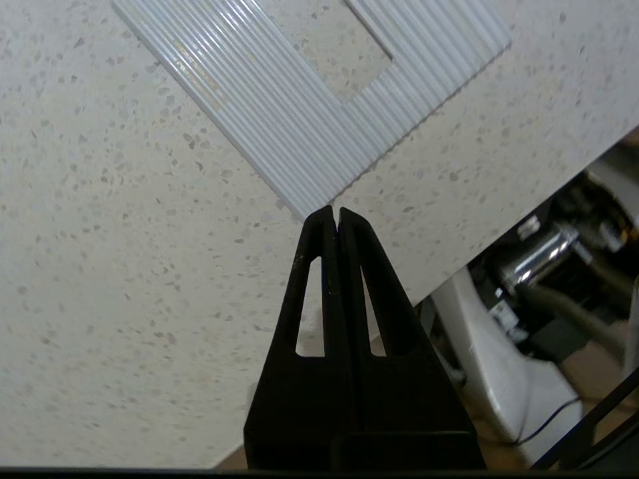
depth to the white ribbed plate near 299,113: 19.5cm.
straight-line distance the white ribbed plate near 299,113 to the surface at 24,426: 19.2cm.
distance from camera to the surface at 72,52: 18.4cm.
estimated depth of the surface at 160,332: 19.7cm.
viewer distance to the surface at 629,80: 20.8cm.
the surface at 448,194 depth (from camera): 20.6cm.
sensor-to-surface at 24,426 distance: 19.3cm.
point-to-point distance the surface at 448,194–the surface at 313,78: 8.1cm.
